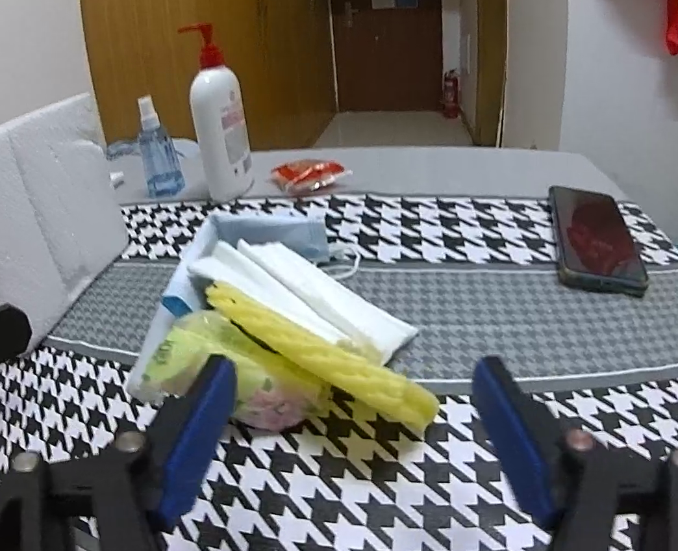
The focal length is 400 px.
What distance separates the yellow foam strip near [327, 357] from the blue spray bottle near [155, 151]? 0.400 m
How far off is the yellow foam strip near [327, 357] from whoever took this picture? 0.161 m
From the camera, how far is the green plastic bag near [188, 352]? 0.162 m
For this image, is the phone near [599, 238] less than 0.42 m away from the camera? yep
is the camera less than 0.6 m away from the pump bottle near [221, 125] yep
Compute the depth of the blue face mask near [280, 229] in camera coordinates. 0.296 m
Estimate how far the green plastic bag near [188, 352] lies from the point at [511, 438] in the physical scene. 0.133 m
